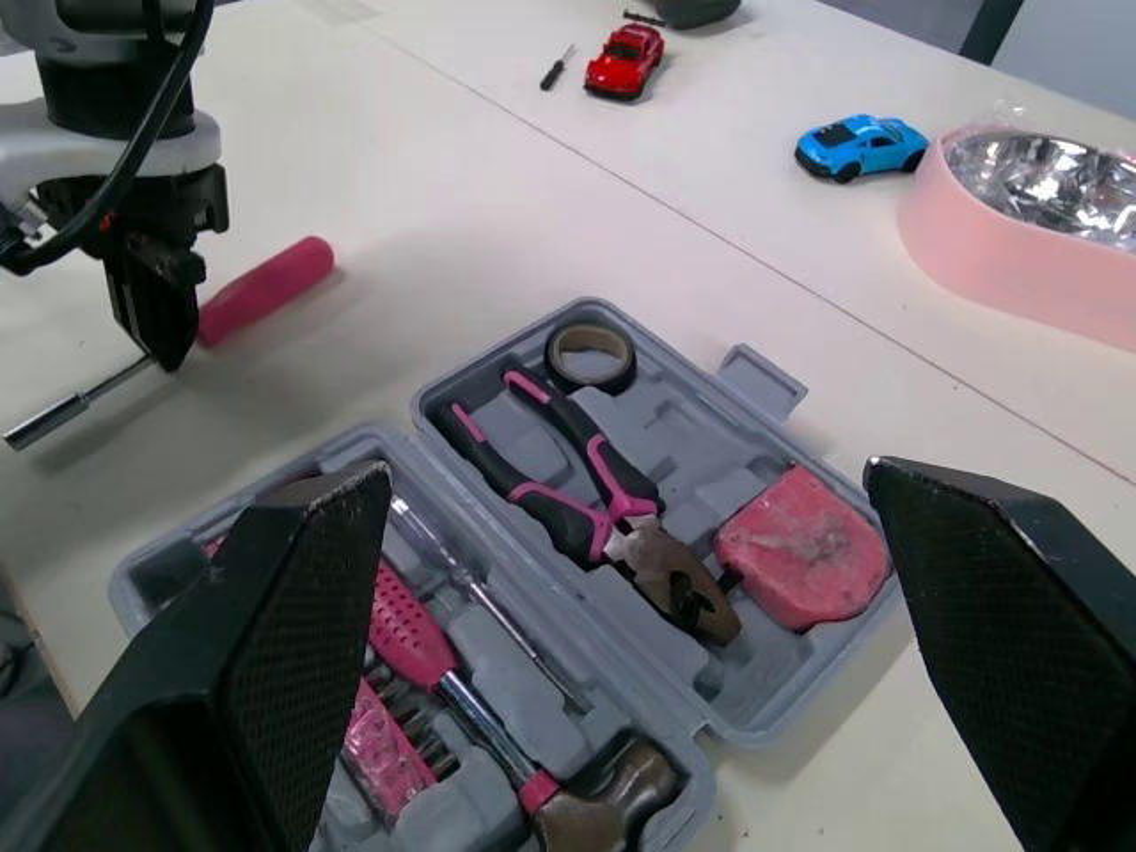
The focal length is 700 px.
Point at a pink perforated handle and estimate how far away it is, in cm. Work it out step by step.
Position in the image: (409, 638)
Edge pixels: (377, 650), (426, 609)
Size in pixels = √((426 - 377)² + (650 - 609)²) = 64 px
True size ≈ 2.1 cm
Distance from the camera = focal length · true size / size in pixels = 700 · 2.1 / 64 = 23.0 cm
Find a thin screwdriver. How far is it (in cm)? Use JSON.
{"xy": [558, 66], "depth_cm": 54.1}
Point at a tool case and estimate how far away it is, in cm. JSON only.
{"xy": [707, 435], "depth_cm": 31.1}
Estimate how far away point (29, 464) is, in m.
0.30
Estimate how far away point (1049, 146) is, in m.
0.45
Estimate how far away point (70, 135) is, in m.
0.24
